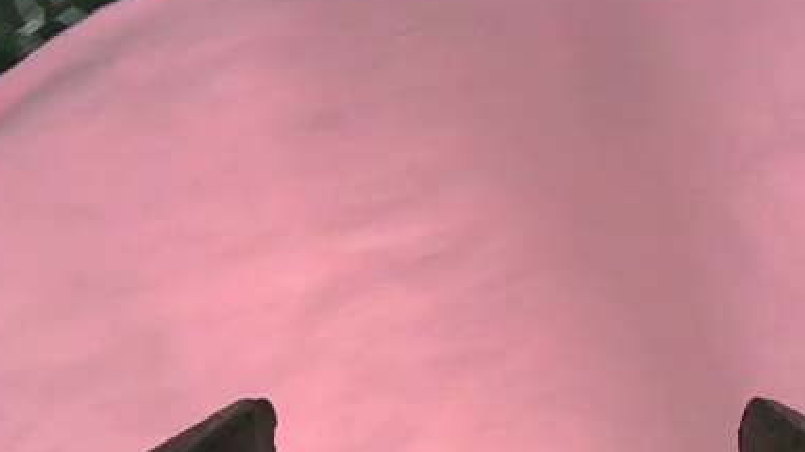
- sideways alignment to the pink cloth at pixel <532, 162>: 0.9 centimeters right
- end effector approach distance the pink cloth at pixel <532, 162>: 16.4 centimeters
